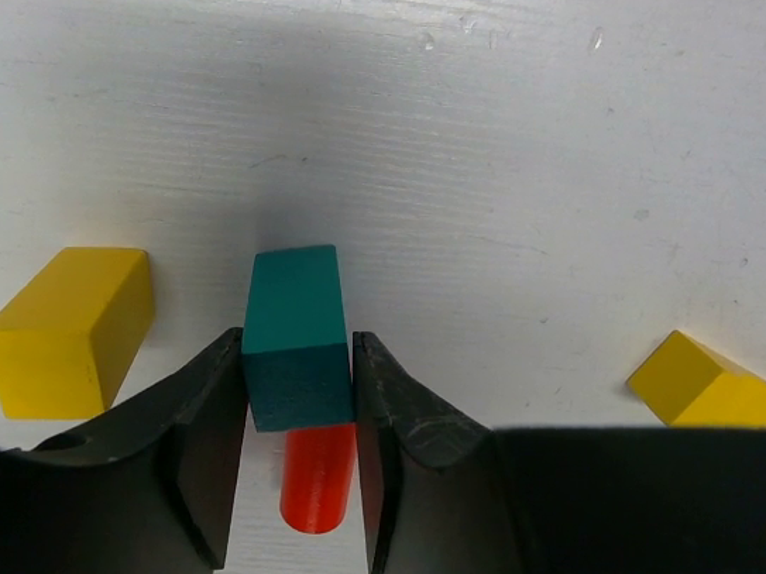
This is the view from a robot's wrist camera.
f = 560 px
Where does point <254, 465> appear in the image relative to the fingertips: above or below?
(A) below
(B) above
A
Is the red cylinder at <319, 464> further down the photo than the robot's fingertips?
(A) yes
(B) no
A
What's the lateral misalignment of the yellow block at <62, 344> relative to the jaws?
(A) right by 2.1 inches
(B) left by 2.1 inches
B
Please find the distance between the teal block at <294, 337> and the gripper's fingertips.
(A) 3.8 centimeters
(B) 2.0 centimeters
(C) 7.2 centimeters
B
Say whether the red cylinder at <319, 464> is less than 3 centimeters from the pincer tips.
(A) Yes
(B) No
B
